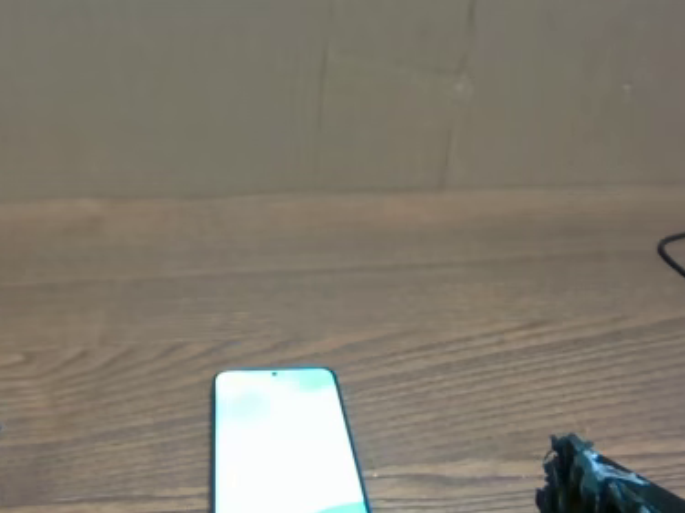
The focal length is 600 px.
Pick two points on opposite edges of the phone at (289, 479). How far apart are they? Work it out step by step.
Physical size ~ 7.3 cm
Edges: (214, 479), (360, 479)
Size in pixels = 360 - 214 = 146 px
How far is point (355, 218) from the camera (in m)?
0.585
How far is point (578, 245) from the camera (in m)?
0.549
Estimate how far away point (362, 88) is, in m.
0.598
